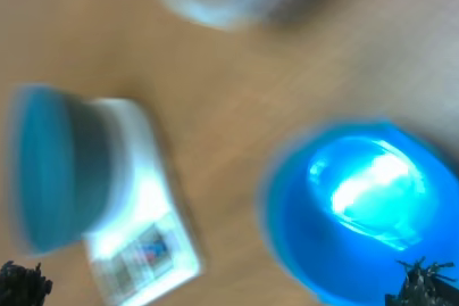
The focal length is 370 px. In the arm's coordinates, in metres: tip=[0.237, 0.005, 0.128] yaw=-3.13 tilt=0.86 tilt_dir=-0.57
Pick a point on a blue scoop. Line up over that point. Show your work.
Blue scoop: at (370, 206)
Spot straight below the gripper: (404, 220)
Offset right in the picture ≈ -0.018 m
Offset up in the picture ≈ 0.005 m
Picture right, in the arm's axes = (cos(yaw), sin(yaw)) = (cos(-3.13), sin(-3.13)) = (-1.000, -0.012)
Picture up, in the arm's axes = (-sin(yaw), cos(yaw)) = (0.012, -1.000)
Move = offset right × picture right + offset up × picture up = -0.018 × (-1.000, -0.012) + 0.005 × (0.012, -1.000) = (0.018, -0.005) m
Target = tip + move = (0.237, 0.005) + (0.018, -0.005) = (0.255, 0.000) m
Length of the move = √(0.018² + (-0.005)²) = 0.019 m
Lined up to begin with (within 0.02 m)? 0.019 < 0.02, so yes
